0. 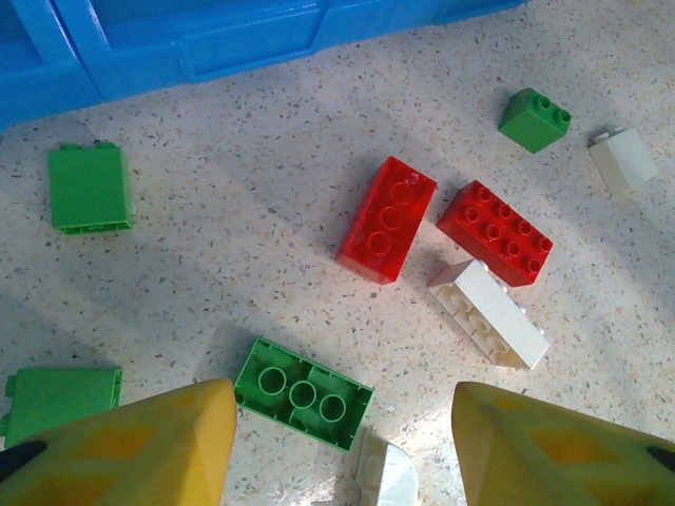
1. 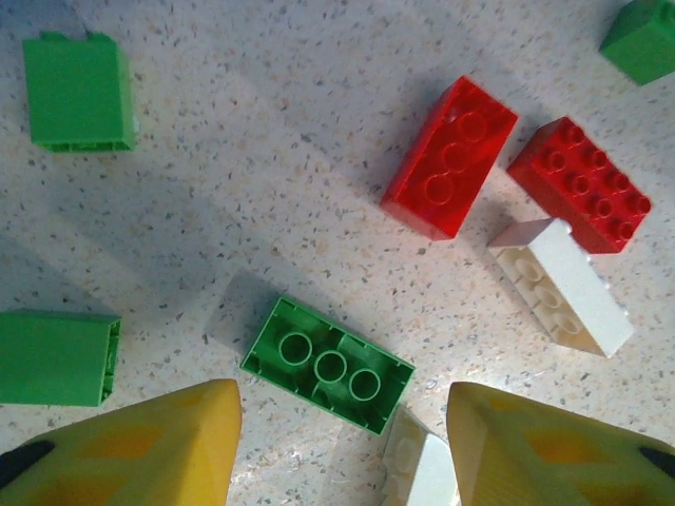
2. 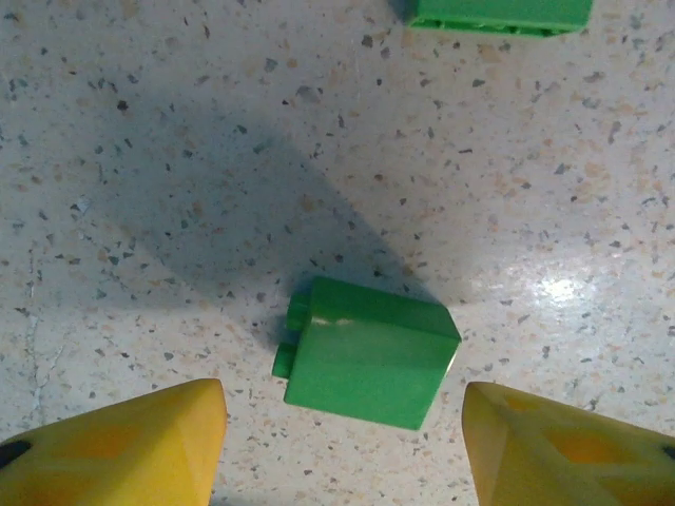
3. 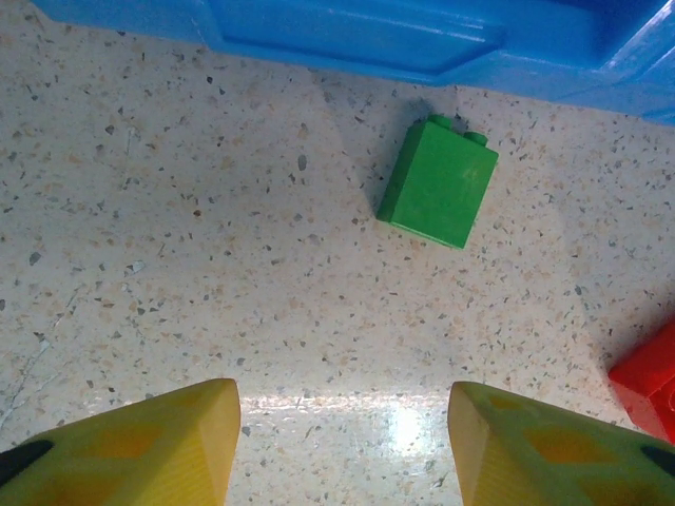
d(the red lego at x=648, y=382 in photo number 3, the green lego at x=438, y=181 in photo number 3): 132 mm.
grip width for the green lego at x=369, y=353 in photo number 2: 45 mm.
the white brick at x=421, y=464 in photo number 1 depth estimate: 158 mm.
